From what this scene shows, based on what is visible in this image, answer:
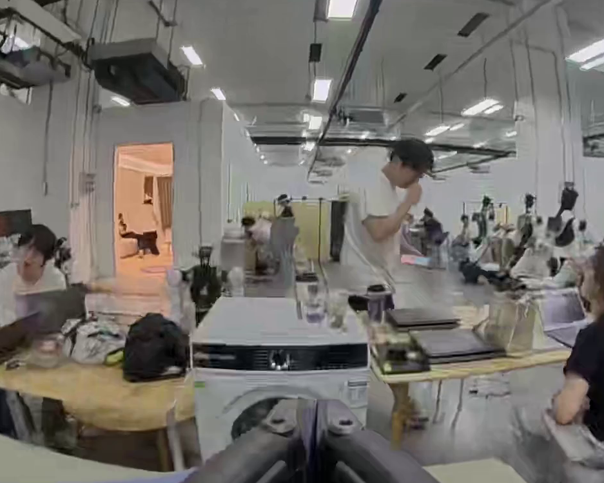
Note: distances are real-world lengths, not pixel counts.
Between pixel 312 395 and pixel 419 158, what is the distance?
1255mm

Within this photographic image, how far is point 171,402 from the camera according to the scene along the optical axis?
0.953 metres

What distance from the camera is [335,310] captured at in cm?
126.4

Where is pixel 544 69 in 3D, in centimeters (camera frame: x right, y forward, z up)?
(416.4, 497.6, 299.0)

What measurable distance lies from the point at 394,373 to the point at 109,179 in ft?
19.760

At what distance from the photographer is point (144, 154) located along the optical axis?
19.177 ft

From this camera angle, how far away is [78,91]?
501.5 centimetres

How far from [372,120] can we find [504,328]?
25.893 ft

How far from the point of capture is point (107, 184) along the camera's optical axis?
5.710 m

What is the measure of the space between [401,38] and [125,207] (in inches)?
256.84

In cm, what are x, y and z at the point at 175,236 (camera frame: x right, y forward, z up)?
(-211.2, 590.7, 8.3)

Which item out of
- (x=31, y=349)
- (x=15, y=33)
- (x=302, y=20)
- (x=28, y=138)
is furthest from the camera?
(x=302, y=20)

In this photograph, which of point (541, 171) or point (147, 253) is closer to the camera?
point (541, 171)

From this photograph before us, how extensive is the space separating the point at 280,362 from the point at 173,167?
212.38 inches

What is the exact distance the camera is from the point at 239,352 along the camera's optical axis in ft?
3.681

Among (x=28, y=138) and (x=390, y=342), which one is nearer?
(x=390, y=342)

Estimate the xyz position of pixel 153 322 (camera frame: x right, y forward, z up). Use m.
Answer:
(-0.491, 1.128, -0.267)

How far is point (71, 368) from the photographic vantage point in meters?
1.053

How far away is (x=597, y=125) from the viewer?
5701 mm

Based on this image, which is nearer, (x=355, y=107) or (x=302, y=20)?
(x=302, y=20)

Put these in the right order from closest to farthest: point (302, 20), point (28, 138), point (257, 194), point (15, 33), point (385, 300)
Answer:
point (385, 300) → point (15, 33) → point (28, 138) → point (302, 20) → point (257, 194)

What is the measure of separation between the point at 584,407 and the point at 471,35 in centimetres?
797.7

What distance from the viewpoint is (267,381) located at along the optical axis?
112.6 cm
